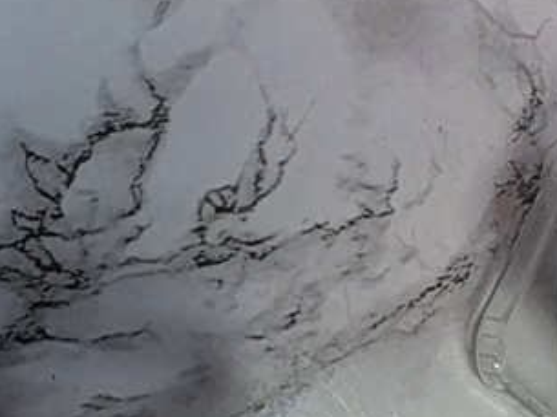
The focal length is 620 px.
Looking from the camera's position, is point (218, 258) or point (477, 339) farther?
point (477, 339)

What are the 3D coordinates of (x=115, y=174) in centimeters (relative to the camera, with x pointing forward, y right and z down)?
(11.9, -3.2, -0.7)

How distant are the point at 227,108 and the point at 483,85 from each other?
0.069m

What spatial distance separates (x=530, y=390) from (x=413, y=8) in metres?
0.104

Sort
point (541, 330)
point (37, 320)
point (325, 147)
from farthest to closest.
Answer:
1. point (541, 330)
2. point (325, 147)
3. point (37, 320)

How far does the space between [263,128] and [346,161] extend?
2.0 cm

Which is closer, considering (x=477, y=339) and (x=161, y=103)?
(x=161, y=103)

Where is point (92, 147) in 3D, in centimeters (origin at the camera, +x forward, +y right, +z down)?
(11.7, -3.7, -1.2)

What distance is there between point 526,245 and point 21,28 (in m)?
0.133

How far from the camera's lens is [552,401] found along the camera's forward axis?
156 mm

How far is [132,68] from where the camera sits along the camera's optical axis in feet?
0.395

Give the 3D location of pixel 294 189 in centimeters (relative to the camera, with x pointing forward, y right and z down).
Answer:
(13.2, 0.3, -0.4)

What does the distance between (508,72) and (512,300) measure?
0.195 ft

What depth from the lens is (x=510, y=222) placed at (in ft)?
0.501

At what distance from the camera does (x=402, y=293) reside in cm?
14.0

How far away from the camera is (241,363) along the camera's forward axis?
4.96 inches

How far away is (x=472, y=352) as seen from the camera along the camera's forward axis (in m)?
0.147

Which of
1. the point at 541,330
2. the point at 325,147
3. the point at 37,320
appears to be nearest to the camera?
the point at 37,320

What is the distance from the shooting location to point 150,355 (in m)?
0.119

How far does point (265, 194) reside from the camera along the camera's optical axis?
0.129 m

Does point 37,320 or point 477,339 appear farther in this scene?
point 477,339

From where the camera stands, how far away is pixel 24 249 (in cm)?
11.2

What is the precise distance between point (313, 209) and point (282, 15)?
1.71 inches
